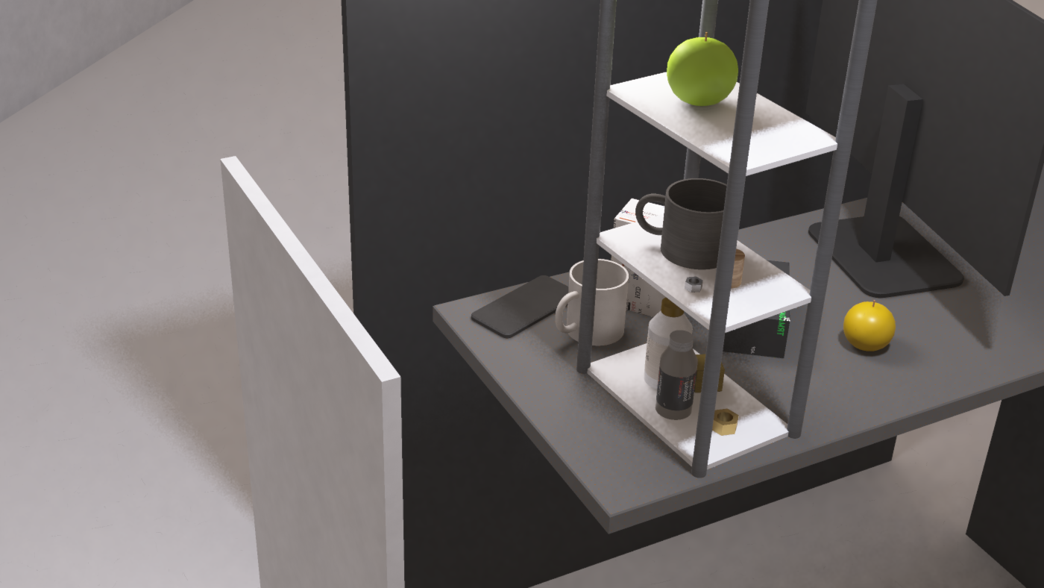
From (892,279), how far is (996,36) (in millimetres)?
425

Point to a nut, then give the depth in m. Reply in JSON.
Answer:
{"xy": [693, 284], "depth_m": 1.665}

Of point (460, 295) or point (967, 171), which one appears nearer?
point (967, 171)

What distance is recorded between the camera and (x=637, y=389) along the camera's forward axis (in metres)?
1.846

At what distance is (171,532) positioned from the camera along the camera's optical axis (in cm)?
297.6

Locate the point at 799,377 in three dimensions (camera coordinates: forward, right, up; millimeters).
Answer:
(1730, 345, -104)

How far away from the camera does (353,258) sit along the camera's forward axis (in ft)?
7.436

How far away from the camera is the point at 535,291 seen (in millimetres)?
2041

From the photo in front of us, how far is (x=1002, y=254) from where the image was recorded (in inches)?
73.51

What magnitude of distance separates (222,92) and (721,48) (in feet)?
11.604

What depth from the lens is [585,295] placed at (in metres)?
1.818

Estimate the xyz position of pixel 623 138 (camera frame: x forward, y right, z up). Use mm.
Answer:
(2397, 175, 268)

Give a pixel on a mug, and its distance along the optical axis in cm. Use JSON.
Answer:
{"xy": [605, 303], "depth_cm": 190.5}

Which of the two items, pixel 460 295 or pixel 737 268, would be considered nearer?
pixel 737 268

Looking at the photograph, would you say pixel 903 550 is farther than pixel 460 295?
Yes

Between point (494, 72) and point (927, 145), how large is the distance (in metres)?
0.672

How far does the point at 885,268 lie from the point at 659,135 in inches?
19.65

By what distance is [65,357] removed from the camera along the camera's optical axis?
350.2cm

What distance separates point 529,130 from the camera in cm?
229.4
